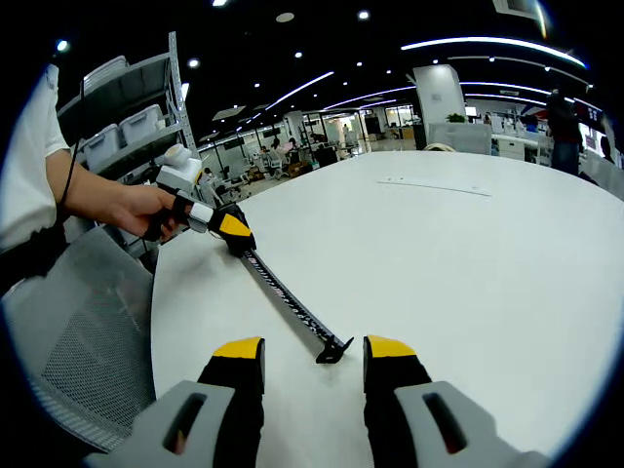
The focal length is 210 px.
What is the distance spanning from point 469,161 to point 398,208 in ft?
1.693

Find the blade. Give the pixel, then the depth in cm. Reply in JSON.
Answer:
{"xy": [283, 292], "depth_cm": 21.1}

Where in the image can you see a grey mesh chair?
(77,331)

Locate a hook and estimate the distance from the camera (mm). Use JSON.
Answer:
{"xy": [332, 351], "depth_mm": 129}

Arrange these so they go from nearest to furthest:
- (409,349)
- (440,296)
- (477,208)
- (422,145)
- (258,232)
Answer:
1. (409,349)
2. (440,296)
3. (477,208)
4. (258,232)
5. (422,145)

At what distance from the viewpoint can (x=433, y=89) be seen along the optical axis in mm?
3306

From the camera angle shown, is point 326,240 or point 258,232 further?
point 258,232

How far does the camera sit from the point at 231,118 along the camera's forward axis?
476.8 cm

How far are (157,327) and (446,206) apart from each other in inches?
19.52

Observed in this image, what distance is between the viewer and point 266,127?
16.979ft

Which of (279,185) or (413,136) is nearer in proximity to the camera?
(279,185)

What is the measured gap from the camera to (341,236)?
30.5 cm

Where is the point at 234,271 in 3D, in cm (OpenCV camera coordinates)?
(-12.2, 4.6, 29.3)

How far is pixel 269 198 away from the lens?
0.650 meters

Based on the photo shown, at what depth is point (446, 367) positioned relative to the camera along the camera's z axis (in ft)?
0.334

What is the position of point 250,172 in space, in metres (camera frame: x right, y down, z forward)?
(-1.767, -1.889, 5.219)

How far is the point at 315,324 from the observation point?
16.1 cm

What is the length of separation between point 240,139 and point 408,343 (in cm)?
606.8

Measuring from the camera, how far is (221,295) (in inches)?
9.66

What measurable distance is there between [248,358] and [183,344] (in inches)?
6.42
